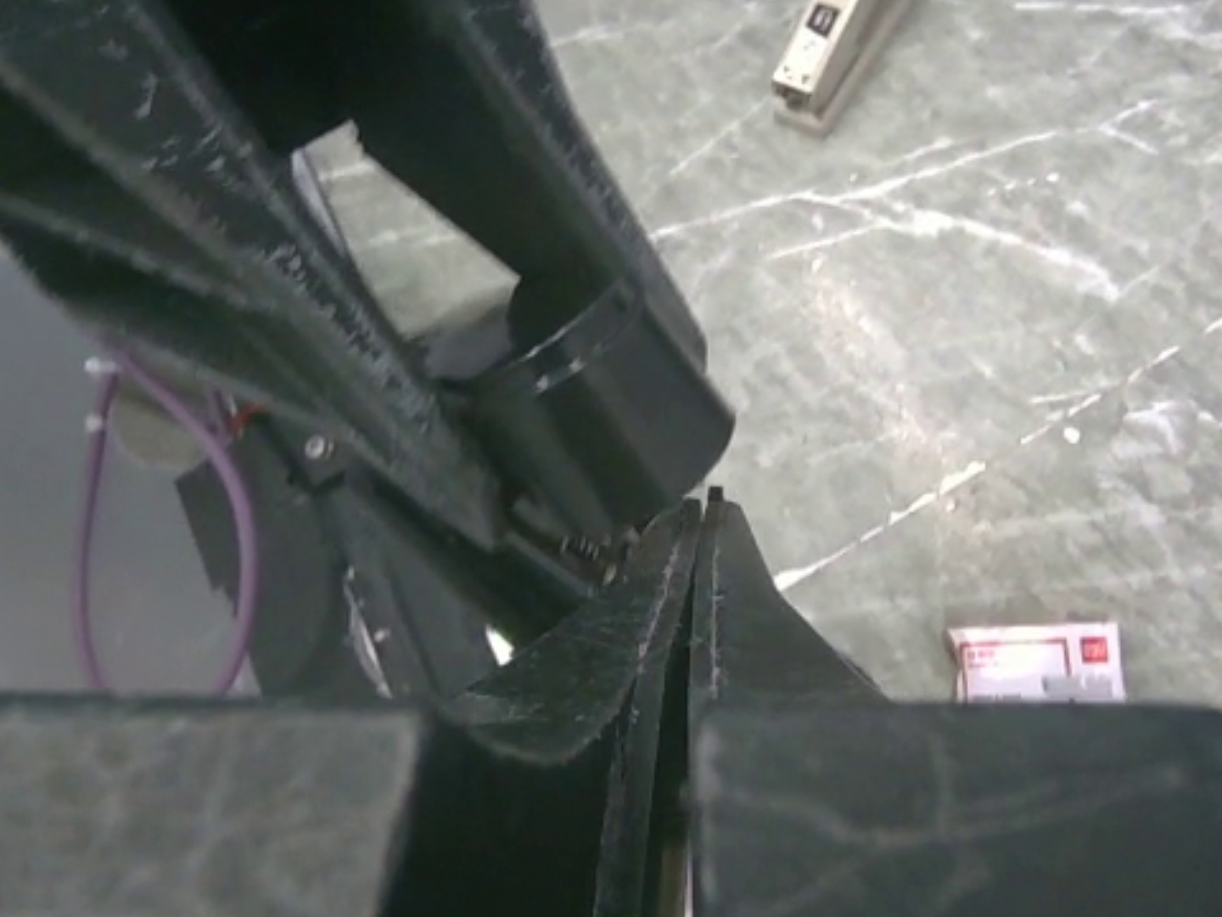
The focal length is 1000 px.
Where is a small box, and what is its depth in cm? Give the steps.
Pixel: (1037, 661)
Opposite edges: (958, 662), (1121, 662)
Apparent size = 1121 - 958 = 163 px
Physical size ~ 6.3 cm
Distance = focal length * physical size / apparent size = 1000 * 6.3 / 163 = 38.7 cm
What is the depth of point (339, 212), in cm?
54.7
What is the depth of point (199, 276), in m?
0.117
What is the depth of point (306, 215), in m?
0.115
